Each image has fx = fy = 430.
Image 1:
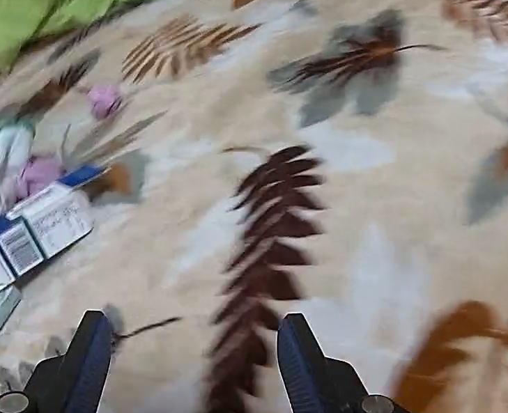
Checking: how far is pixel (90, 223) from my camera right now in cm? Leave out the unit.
30.3
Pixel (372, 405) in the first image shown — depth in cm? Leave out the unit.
7.9
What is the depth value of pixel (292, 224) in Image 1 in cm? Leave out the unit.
25.6
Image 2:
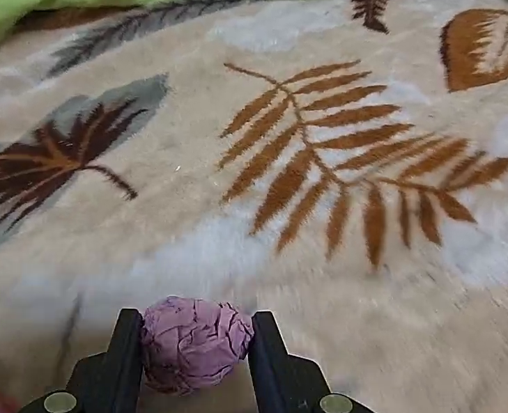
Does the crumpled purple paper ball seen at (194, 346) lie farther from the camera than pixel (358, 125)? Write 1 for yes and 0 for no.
0
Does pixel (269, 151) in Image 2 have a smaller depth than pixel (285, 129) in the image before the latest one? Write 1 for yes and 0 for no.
1
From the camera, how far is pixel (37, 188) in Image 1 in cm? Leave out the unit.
30.6
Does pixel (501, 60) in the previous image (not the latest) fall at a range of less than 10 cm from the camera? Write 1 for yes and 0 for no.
0
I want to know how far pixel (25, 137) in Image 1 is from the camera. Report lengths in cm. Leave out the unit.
33.9
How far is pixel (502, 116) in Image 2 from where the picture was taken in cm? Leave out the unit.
22.3
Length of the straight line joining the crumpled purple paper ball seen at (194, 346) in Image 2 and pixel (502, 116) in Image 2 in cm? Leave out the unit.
22.1
